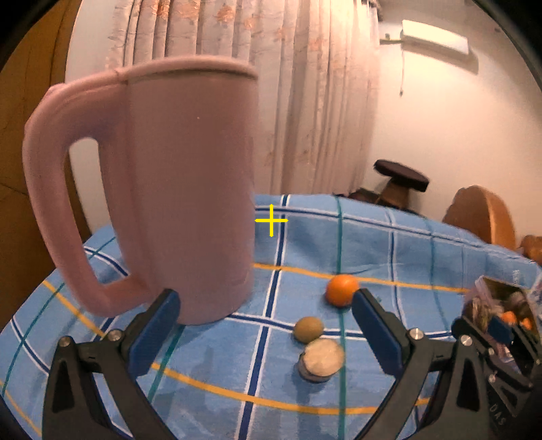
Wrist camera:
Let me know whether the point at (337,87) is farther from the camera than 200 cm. No.
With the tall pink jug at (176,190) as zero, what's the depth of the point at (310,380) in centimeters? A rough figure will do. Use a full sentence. The depth of the point at (310,380) exceeds that of the tall pink jug at (176,190) by 2 cm.
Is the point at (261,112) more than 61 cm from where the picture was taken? Yes.
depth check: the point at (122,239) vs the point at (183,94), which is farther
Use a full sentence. Comparing how far the point at (122,239) and the point at (183,94) are from the camera, the farther is the point at (122,239).
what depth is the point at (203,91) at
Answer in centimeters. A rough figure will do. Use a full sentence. The point at (203,91) lies at roughly 9 cm from the camera.
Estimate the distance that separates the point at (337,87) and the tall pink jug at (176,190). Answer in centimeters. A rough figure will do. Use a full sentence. Going straight from the point at (337,87) to the tall pink jug at (176,190) covers 164 cm.
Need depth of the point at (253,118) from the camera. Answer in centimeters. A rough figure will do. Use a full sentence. The range from the camera to the point at (253,118) is 13 cm.
